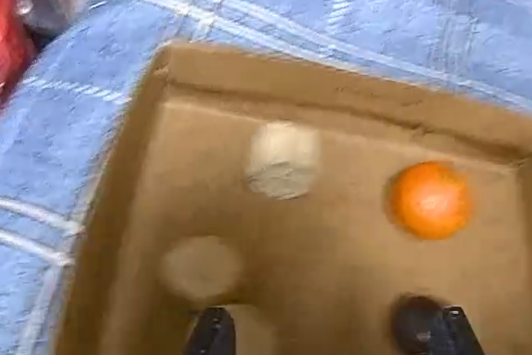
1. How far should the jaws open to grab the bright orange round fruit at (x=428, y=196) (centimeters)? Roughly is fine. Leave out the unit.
4
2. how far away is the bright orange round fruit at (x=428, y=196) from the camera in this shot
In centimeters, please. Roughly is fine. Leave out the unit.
22
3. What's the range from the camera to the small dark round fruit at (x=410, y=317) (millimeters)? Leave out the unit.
192
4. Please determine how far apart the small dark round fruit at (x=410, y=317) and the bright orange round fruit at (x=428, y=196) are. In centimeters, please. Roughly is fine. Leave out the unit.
5
